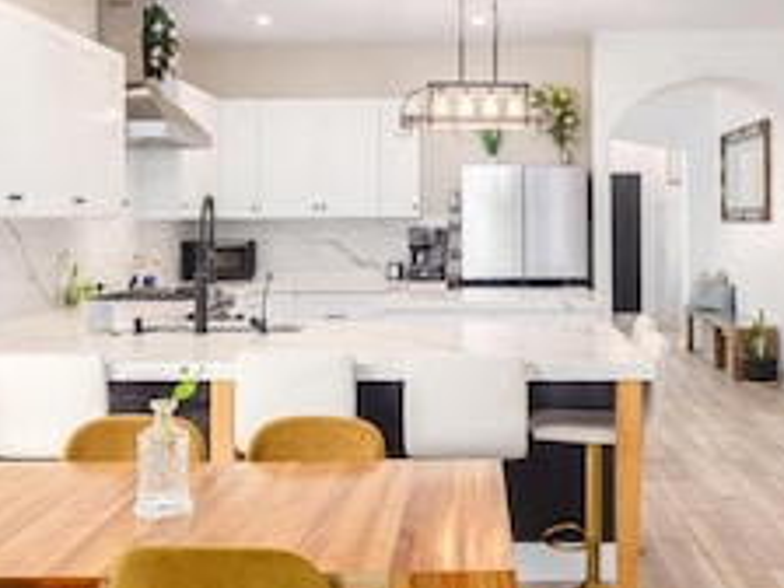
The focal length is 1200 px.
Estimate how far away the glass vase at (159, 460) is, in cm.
257.0
